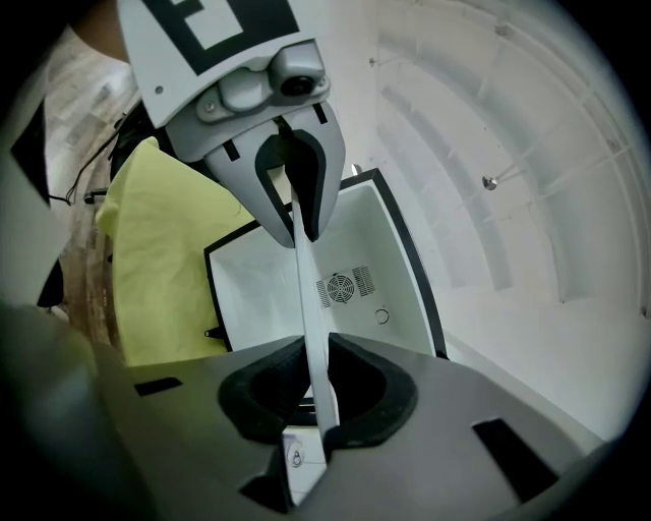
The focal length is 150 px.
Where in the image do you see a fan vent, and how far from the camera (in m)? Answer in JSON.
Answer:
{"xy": [344, 287], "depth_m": 0.465}

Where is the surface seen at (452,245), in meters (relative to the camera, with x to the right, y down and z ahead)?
(2.566, -0.254, 2.567)

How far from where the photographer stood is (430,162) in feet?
7.515

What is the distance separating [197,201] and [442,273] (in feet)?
12.639

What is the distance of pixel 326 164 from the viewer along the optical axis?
0.108m

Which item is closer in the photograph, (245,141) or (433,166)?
(245,141)

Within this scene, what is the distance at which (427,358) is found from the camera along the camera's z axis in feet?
0.179

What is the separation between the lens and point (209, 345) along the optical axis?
11.15 inches

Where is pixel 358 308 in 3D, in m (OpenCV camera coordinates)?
(0.105, 0.155, 0.453)

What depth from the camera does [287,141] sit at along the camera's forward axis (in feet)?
0.328

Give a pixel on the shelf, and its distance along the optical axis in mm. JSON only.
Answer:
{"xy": [308, 296], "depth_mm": 98}

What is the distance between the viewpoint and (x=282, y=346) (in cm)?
8.7

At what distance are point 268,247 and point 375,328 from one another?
392 millimetres

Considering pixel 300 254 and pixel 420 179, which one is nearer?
pixel 300 254

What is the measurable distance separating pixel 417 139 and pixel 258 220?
145.86 inches

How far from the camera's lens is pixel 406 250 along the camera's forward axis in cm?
24.8

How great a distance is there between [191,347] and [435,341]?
48.7 cm

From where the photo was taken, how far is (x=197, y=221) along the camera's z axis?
370mm

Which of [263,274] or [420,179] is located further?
[420,179]
